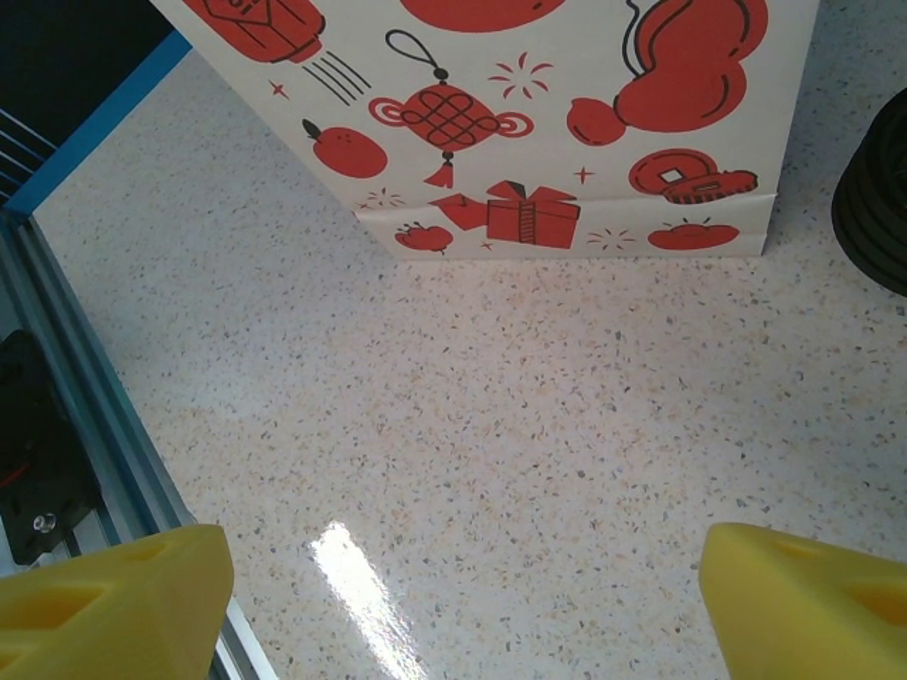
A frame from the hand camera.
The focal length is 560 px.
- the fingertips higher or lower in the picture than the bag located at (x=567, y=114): Lower.
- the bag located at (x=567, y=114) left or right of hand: Right.
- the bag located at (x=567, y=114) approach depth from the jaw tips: 15.4 cm.
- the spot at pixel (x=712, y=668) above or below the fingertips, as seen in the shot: Below.
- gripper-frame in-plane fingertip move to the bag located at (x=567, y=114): Right 3.9 cm / up 5.9 cm.
